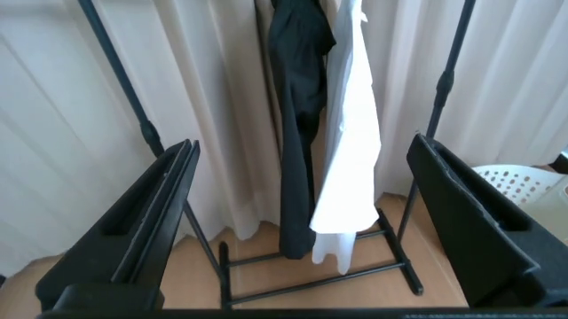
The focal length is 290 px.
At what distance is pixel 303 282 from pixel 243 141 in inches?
25.36

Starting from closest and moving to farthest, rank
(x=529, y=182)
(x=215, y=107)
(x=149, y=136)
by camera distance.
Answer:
(x=149, y=136)
(x=215, y=107)
(x=529, y=182)

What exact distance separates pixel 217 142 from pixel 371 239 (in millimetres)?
861

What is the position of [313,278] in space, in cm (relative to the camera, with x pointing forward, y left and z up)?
(121.0, -13.2, -50.7)

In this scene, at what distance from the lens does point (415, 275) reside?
3.863ft

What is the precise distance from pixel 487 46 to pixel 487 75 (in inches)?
4.25

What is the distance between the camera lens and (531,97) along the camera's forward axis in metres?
0.991

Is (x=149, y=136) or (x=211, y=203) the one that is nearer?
(x=149, y=136)

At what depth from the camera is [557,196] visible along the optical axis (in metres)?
1.060

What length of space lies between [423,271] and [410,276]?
2.96 inches

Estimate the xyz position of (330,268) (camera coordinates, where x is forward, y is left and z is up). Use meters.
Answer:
(1.233, -0.207, -0.471)

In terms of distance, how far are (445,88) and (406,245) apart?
3.001 feet

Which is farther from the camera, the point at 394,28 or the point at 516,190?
the point at 516,190

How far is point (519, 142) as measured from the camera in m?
1.146

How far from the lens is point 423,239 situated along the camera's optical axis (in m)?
1.317

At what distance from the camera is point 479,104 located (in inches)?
38.42

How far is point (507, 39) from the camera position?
0.834 m

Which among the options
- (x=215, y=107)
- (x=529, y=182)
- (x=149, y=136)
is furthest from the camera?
(x=529, y=182)

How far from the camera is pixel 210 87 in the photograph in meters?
0.818

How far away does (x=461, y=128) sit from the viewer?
104.1 centimetres

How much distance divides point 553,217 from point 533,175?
16.4 centimetres

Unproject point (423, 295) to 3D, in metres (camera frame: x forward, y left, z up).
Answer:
(1.135, -0.563, -0.547)

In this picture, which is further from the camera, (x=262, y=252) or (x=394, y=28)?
(x=262, y=252)
